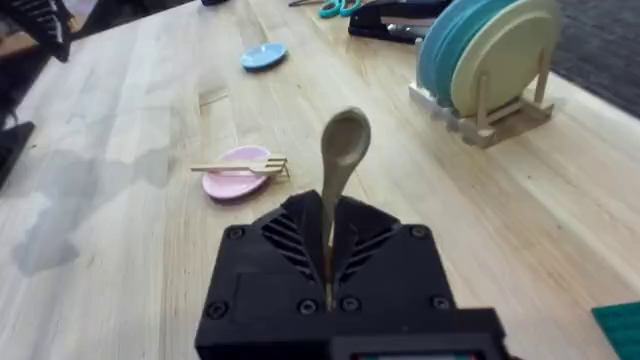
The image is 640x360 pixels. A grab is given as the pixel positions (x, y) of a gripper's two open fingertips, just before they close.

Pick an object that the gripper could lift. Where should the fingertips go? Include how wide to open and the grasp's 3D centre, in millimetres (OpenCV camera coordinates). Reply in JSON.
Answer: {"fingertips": [[203, 195], [277, 155]], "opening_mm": 90, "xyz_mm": [-90, 0, 396]}

